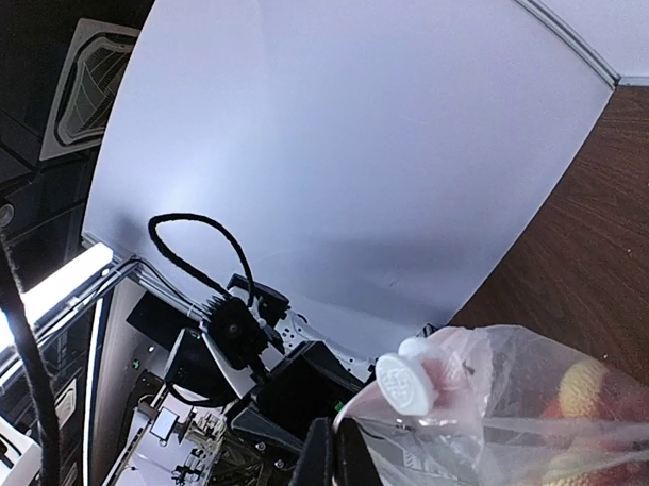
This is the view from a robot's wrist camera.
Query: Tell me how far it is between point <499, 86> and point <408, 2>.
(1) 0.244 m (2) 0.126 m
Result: (1) 0.244 m
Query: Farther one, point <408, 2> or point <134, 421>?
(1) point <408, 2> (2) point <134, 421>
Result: (2) point <134, 421>
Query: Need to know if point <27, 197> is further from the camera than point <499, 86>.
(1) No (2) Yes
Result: (2) Yes
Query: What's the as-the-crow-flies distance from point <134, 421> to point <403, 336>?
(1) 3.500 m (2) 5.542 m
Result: (1) 3.500 m
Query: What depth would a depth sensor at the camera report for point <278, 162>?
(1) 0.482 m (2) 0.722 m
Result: (2) 0.722 m
